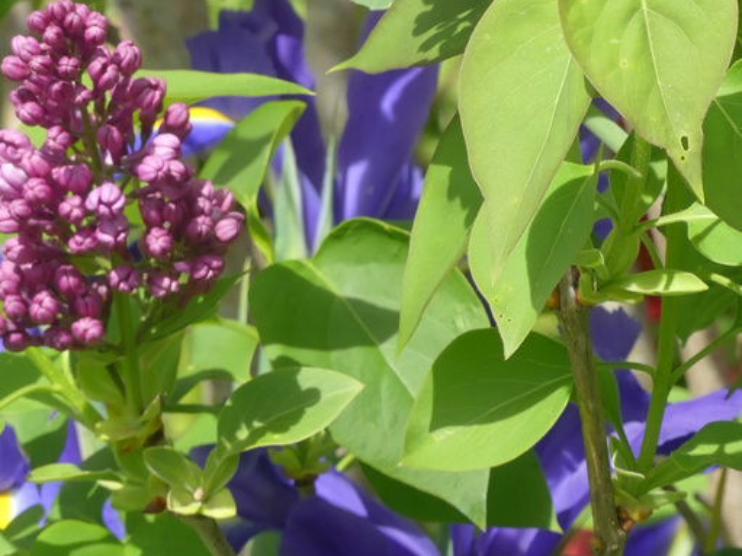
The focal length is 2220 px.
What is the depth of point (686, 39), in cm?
34.0
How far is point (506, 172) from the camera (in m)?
0.344
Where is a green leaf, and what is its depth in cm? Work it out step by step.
Pixel: (366, 341)
Edge pixels: (318, 250), (472, 520)
Apparent size = sqrt((472 - 318)^2 + (520 - 250)^2) = 311 px
Actual size ≈ 6.4 cm
Depth = focal length * actual size / apparent size = 2220 * 6.4 / 311 = 45.7 cm
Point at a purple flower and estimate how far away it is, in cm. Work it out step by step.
Pixel: (93, 190)
Edge pixels: (83, 6), (99, 341)
Apparent size = sqrt((99 - 83)^2 + (341 - 6)^2) = 335 px
Actual size ≈ 6.3 cm
Depth = focal length * actual size / apparent size = 2220 * 6.3 / 335 = 41.7 cm
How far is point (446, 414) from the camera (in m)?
0.404
